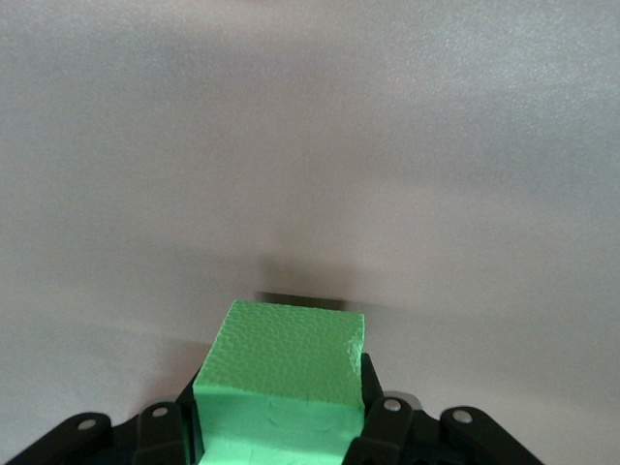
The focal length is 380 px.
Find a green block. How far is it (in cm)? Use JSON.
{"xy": [278, 382], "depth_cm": 12.4}
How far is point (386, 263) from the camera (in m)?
0.175
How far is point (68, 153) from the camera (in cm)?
16.6
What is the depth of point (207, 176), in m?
0.166
